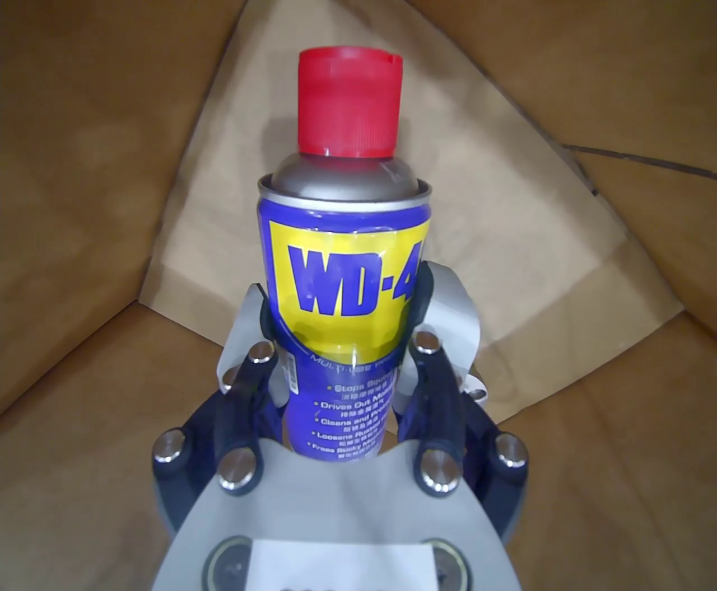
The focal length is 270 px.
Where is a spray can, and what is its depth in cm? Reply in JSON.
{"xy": [344, 212], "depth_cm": 7.4}
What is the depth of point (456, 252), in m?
0.144
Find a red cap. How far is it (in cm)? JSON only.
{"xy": [349, 89], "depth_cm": 7.0}
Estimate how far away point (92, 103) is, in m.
0.069
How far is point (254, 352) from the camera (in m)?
0.088
